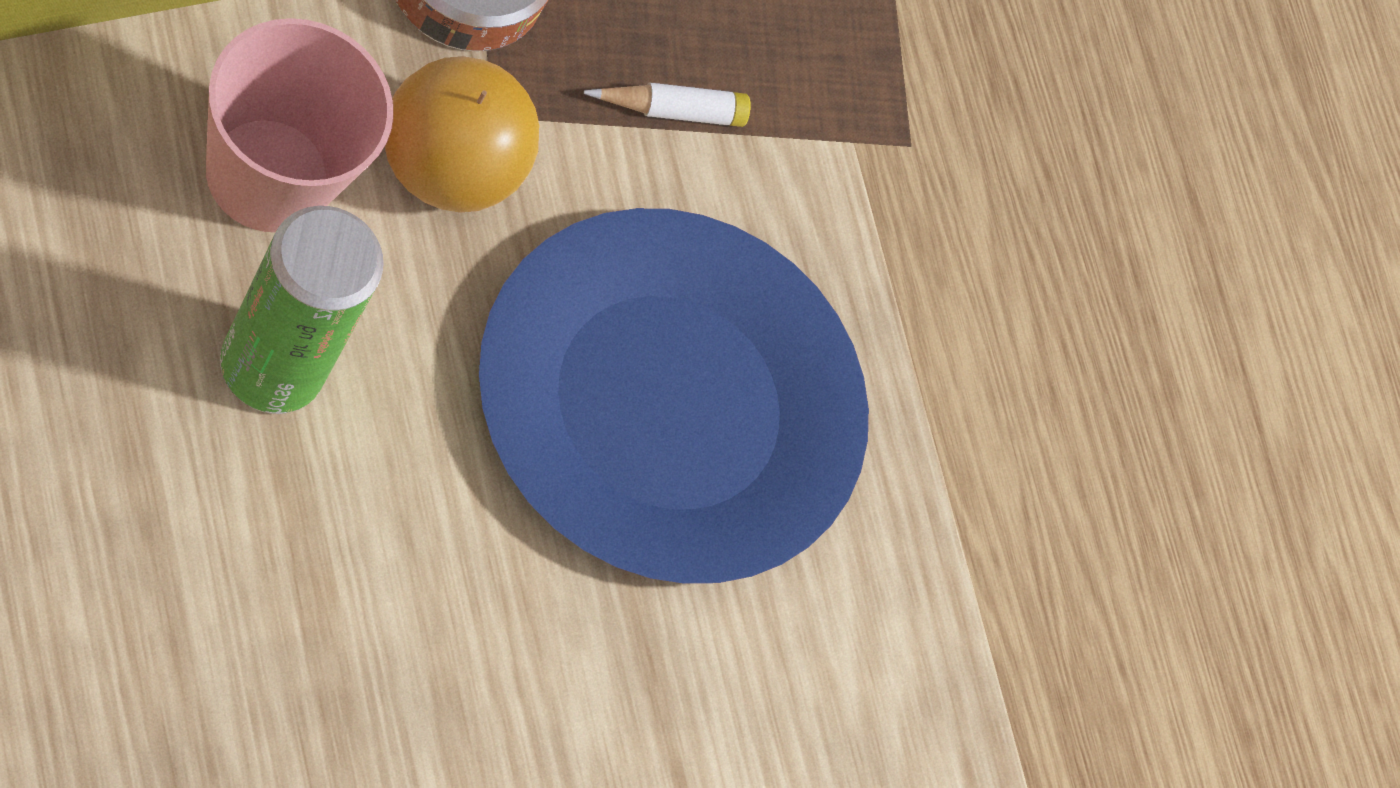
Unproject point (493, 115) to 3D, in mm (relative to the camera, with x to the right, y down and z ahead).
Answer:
(-102, -138, 1884)

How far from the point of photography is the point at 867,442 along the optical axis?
193.9cm

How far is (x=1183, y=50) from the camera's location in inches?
128.67

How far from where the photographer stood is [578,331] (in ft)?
6.327

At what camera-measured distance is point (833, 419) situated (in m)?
1.943

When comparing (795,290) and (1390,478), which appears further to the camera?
(1390,478)

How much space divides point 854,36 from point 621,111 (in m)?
0.146

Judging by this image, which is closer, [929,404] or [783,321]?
[783,321]

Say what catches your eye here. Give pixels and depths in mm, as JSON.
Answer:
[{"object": "marker", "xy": [680, 103], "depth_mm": 1984}, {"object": "cup", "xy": [292, 120], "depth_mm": 1921}]

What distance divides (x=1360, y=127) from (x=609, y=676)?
5.247 feet

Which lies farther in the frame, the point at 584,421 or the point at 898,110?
the point at 898,110

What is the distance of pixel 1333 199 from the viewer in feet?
10.678

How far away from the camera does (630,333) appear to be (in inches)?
76.25

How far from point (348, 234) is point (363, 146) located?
122mm

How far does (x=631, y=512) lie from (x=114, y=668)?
0.272m

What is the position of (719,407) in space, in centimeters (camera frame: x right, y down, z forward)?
(1.0, 0.7, 193.6)

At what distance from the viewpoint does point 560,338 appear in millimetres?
1921

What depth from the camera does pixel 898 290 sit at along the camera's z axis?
121.61 inches
